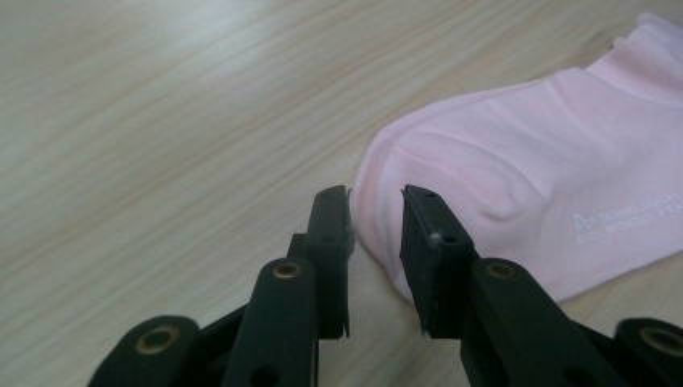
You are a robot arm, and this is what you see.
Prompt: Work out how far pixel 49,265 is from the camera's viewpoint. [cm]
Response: 12.0

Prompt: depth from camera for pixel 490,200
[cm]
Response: 10.1

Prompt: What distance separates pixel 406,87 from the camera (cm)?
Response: 15.4

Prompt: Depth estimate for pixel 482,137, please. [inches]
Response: 4.7

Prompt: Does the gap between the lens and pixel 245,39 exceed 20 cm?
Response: no

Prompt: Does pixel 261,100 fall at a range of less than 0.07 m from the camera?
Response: no

